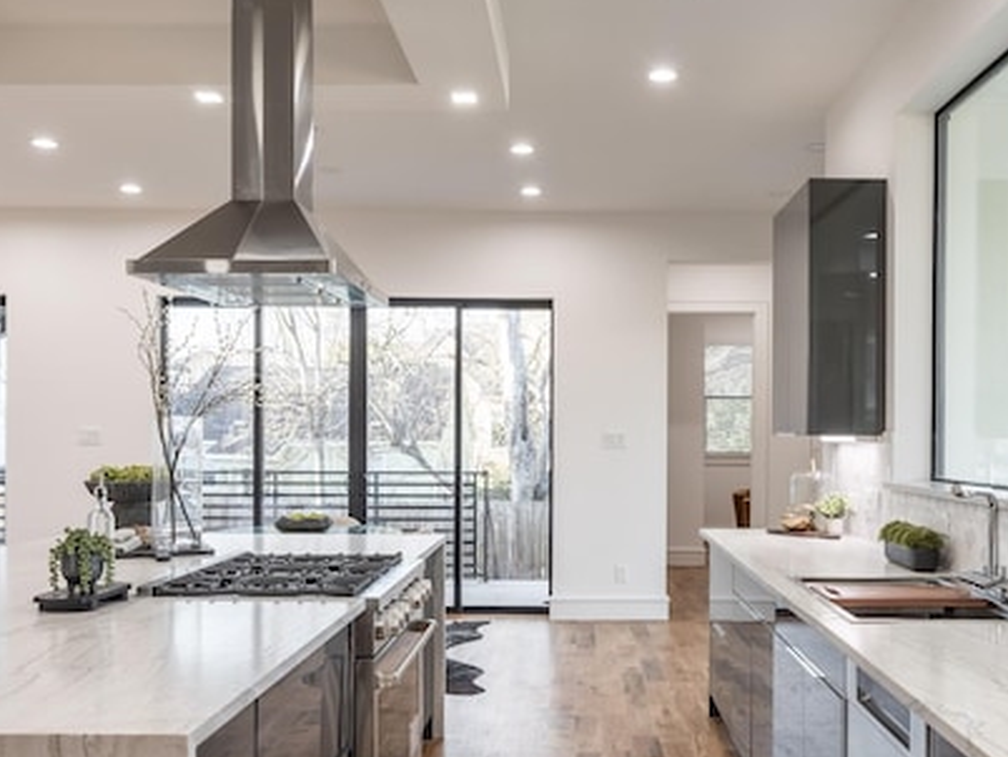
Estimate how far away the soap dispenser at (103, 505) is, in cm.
276.7
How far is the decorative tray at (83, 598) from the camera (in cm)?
227.7
